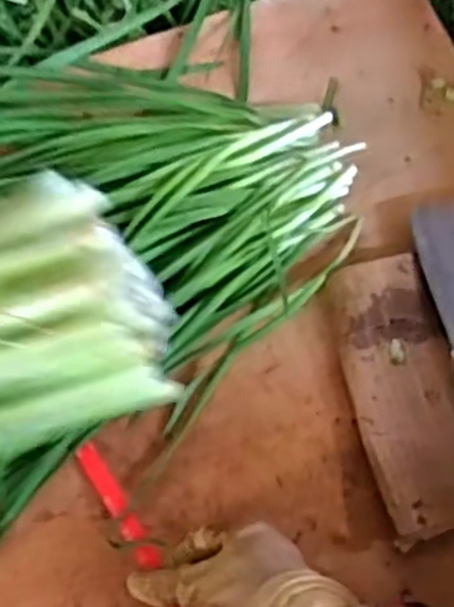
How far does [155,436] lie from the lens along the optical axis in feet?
1.73

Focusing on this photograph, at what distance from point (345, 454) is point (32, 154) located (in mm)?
280

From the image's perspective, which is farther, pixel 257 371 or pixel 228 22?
pixel 228 22

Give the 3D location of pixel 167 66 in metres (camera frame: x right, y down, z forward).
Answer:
(-0.040, -0.164, 0.642)

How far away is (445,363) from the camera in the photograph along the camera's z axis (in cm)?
52.7

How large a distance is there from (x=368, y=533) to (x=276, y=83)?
12.74 inches

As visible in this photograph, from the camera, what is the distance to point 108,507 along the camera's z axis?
0.50 metres

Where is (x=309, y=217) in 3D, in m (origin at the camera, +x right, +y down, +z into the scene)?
(0.055, -0.054, 0.564)

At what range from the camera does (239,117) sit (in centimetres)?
59.3

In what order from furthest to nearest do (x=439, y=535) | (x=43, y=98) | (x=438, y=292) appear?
1. (x=43, y=98)
2. (x=438, y=292)
3. (x=439, y=535)

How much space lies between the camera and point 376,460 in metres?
0.50

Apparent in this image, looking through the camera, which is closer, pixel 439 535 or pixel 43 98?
pixel 439 535

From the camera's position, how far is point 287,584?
39.8 centimetres

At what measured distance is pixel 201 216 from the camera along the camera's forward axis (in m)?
0.53

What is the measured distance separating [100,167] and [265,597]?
29.4 centimetres

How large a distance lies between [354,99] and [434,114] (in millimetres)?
58

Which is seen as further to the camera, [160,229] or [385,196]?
[385,196]

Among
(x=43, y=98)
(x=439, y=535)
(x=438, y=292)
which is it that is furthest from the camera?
(x=43, y=98)

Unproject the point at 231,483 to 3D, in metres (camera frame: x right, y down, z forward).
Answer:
(0.003, 0.111, 0.516)

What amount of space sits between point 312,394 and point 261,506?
0.08 meters

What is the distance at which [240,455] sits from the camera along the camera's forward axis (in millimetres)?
522

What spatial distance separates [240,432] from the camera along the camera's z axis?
0.53 metres

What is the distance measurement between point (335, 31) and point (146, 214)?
0.23 m
